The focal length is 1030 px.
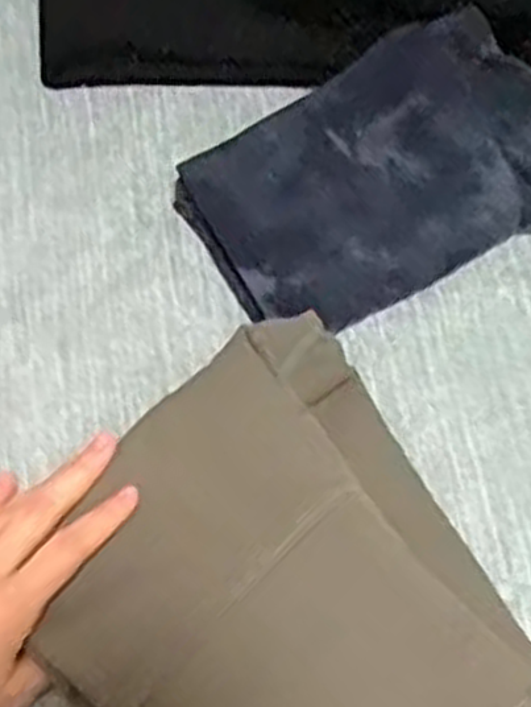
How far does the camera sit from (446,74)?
57.6cm

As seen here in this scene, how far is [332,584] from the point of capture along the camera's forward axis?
0.469 meters

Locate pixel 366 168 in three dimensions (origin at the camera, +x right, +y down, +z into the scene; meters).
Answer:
(0.055, -0.100, 0.562)

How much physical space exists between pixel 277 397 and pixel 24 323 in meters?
0.149

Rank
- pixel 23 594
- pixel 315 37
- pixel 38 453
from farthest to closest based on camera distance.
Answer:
pixel 315 37 → pixel 38 453 → pixel 23 594

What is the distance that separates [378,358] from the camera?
551mm

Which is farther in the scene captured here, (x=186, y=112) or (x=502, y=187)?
(x=186, y=112)

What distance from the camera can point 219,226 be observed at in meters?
0.565

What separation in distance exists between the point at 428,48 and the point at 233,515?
0.287 metres

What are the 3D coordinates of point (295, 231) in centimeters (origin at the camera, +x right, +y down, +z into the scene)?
(1.6, -6.6, 55.6)

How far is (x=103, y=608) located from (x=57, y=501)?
5.3 centimetres

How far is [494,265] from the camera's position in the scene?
581mm

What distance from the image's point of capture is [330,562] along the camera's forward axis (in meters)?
0.471

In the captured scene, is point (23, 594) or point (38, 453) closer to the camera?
point (23, 594)

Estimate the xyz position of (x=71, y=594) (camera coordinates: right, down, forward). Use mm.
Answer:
(-88, 109, 463)

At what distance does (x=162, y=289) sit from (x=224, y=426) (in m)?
0.106

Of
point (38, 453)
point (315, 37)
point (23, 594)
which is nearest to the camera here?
point (23, 594)

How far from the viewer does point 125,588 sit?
18.35 inches

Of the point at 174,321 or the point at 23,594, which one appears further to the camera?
the point at 174,321

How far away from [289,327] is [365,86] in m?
0.159

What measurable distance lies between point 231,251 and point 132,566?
18.2 centimetres

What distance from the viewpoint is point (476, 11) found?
23.03 inches

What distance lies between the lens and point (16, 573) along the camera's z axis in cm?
45.2
